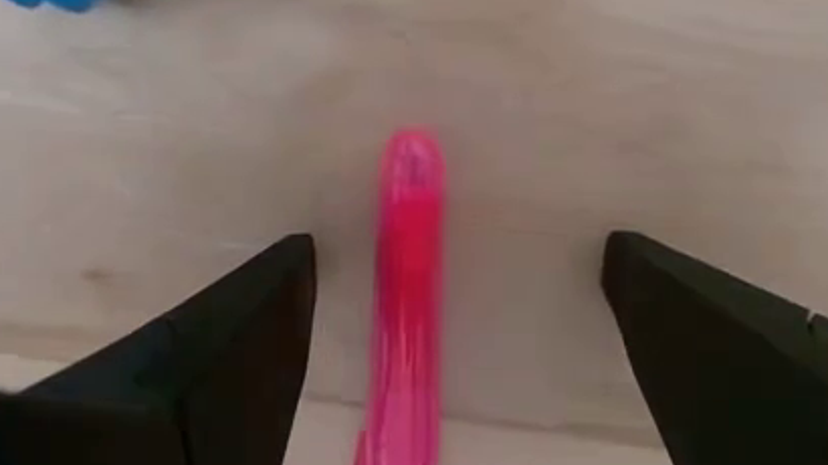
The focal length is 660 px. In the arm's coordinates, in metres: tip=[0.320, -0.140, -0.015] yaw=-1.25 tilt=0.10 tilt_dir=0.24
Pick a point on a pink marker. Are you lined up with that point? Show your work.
Pink marker: at (406, 312)
Going straight down, the gripper lands at: (471, 267)
Offset right in the picture ≈ -0.010 m
Offset up in the picture ≈ -0.005 m
Picture right, in the arm's axes = (cos(yaw), sin(yaw)) = (cos(-1.25), sin(-1.25)) = (0.315, -0.949)
Picture up, in the arm's axes = (-sin(yaw), cos(yaw)) = (0.949, 0.315)
Move = offset right × picture right + offset up × picture up = -0.010 × (0.315, -0.949) + (-0.005) × (0.949, 0.315) = (-0.008, 0.008) m
Target = tip + move = (0.320, -0.140) + (-0.008, 0.008) = (0.312, -0.132) m
Length of the move = √((-0.008)² + 0.008²) = 0.011 m
Lined up (within 0.02 m)? 0.011 < 0.02, so yes
